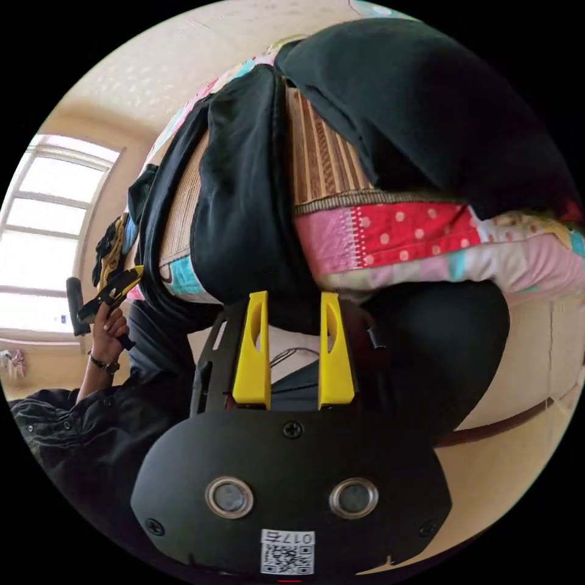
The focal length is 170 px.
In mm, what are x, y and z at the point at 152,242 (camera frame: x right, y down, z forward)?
(-276, -110, 260)

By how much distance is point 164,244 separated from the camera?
260mm

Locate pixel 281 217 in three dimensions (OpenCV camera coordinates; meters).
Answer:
(-0.008, -0.073, 0.145)

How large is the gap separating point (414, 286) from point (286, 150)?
20.7 cm

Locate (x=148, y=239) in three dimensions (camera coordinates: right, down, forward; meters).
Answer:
(-0.298, -0.121, 0.268)

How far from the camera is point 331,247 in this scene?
142mm

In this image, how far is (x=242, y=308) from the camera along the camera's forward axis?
0.10 meters

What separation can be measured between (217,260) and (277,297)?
8.8cm

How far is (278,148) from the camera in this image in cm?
14.4

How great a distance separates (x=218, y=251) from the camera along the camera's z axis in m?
0.19

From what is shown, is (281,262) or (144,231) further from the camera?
(144,231)

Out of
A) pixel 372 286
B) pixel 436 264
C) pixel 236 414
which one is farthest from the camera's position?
pixel 372 286

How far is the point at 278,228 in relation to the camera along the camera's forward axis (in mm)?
148

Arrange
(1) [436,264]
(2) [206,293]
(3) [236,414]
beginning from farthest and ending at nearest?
(2) [206,293], (1) [436,264], (3) [236,414]

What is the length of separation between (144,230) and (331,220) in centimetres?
41.5

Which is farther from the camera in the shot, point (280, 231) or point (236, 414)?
point (280, 231)

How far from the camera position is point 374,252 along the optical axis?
0.13 meters

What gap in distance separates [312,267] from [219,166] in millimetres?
199

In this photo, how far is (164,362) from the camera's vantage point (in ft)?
1.15

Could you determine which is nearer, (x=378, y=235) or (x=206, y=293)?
(x=378, y=235)

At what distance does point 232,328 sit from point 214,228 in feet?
0.50

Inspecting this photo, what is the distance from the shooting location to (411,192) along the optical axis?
0.10 m

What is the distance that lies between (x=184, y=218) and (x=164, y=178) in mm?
213
